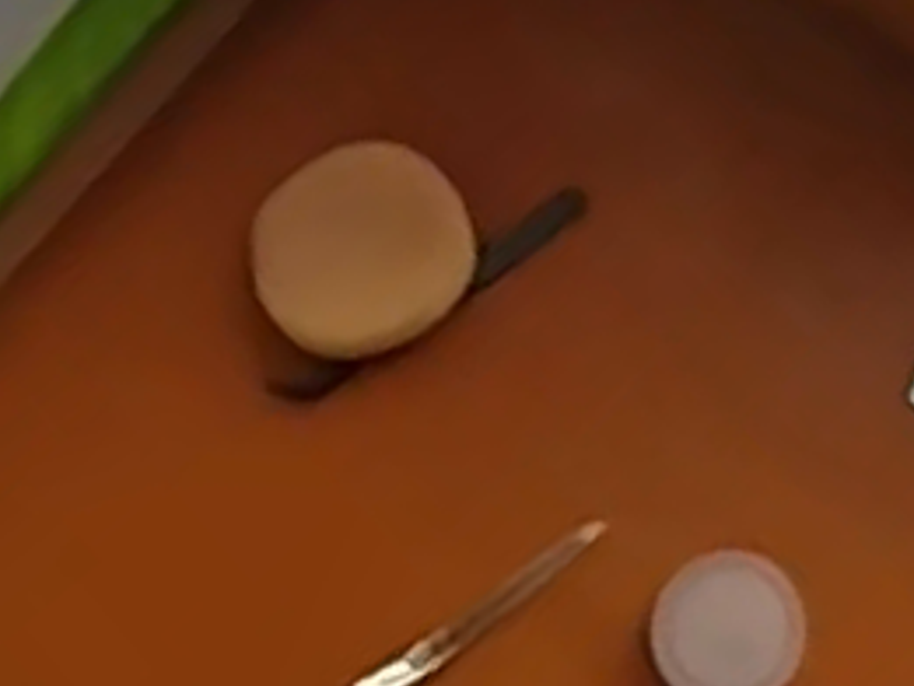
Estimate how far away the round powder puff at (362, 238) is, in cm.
64.3
